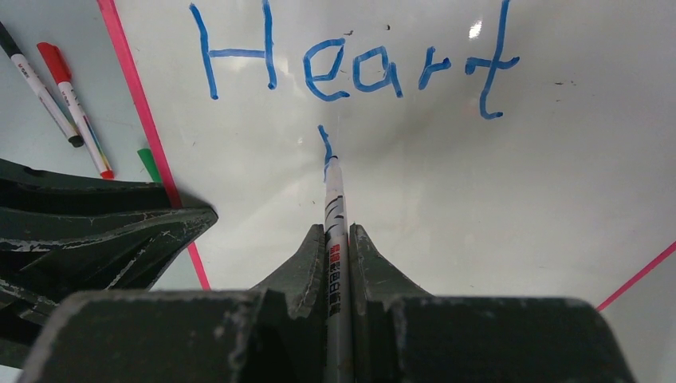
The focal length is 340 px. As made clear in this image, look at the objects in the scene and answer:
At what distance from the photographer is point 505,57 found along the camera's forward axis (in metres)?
0.15

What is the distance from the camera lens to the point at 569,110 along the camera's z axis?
0.17 m

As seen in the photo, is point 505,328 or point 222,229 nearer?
point 505,328

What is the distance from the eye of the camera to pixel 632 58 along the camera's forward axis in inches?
6.05

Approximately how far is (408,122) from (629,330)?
1.194 feet

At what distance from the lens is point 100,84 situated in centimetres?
32.7

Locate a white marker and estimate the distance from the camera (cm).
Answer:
(335, 195), 15.3 cm

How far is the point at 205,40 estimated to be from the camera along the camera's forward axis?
14.0 centimetres

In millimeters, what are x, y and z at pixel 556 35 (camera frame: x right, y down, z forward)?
(92, -67, 145)

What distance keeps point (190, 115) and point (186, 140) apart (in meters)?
0.01

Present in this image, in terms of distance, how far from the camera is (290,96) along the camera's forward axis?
159 millimetres

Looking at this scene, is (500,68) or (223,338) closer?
(223,338)

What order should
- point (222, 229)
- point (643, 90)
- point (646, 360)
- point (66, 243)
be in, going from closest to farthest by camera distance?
1. point (66, 243)
2. point (643, 90)
3. point (222, 229)
4. point (646, 360)

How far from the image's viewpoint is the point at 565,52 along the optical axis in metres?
0.15

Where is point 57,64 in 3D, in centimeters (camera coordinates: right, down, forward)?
(-26.4, -12.0, 31.7)

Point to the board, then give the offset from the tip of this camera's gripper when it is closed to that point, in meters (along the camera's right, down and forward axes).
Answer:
(494,207), offset (0.097, -0.008, 0.065)

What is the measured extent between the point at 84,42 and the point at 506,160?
389 millimetres

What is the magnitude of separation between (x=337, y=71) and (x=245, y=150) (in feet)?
0.21

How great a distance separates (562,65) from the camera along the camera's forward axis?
154 millimetres
